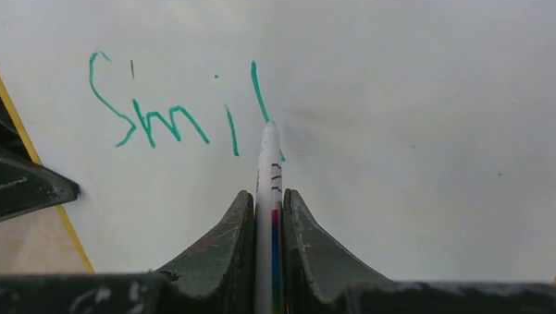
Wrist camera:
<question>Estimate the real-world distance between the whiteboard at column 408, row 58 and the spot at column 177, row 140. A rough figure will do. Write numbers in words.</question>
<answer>fourteen centimetres</answer>
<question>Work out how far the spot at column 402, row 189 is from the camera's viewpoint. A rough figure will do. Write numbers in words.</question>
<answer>twenty-three centimetres</answer>
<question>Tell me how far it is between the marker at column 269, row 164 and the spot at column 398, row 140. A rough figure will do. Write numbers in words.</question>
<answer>eight centimetres</answer>
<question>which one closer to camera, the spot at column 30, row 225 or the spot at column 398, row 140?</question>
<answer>the spot at column 398, row 140</answer>
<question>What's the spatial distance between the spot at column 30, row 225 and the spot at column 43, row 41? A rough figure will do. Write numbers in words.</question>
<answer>twenty-nine centimetres</answer>
